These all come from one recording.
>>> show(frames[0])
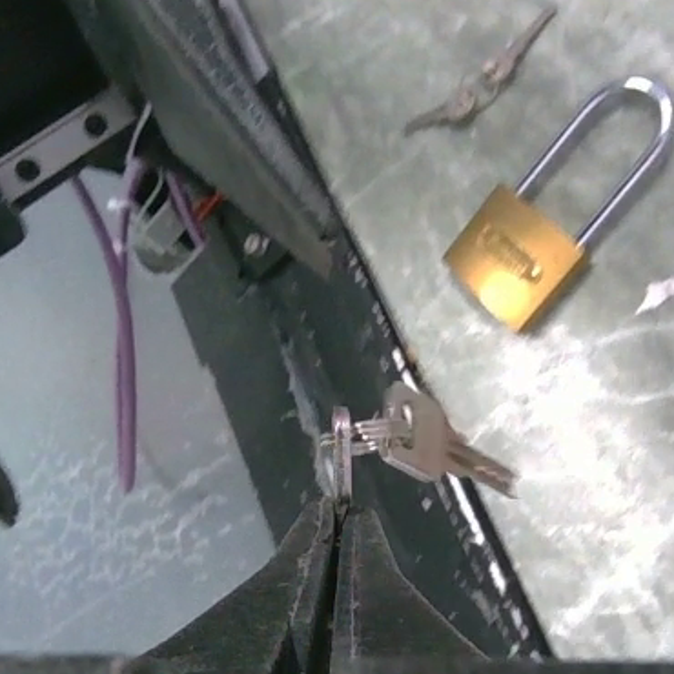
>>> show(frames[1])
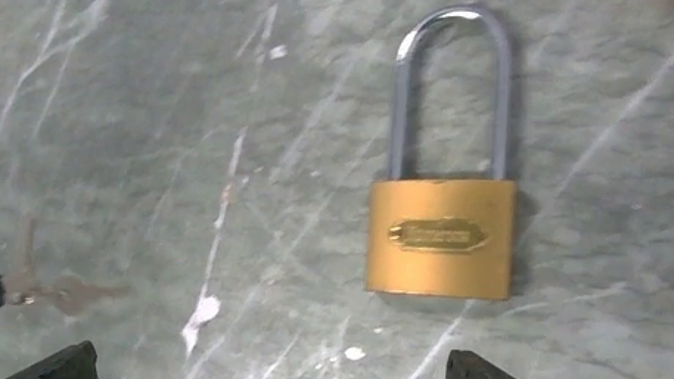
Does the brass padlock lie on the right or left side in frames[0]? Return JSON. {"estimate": "right"}
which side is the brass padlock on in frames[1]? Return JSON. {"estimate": "right"}
